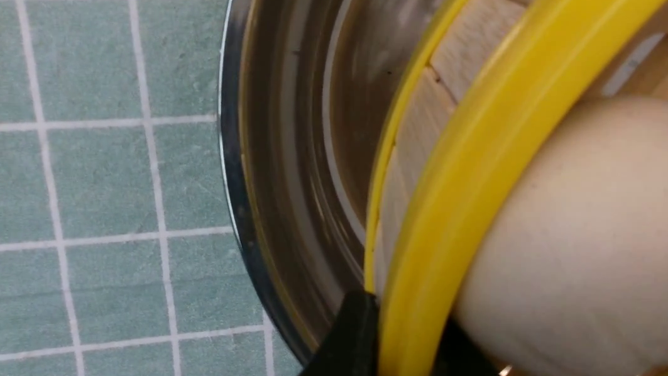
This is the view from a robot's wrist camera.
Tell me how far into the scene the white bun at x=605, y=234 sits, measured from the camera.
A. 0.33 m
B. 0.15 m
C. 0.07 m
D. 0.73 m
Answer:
C. 0.07 m
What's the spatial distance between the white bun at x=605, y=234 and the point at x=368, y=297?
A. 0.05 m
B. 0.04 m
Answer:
A. 0.05 m
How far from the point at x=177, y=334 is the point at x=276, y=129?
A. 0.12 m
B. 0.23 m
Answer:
A. 0.12 m
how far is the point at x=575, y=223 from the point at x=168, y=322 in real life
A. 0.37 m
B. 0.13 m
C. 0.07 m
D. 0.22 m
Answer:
D. 0.22 m
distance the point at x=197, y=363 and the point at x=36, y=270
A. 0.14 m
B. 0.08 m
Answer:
B. 0.08 m
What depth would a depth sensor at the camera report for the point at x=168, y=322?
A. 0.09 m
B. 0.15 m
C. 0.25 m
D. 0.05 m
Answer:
C. 0.25 m
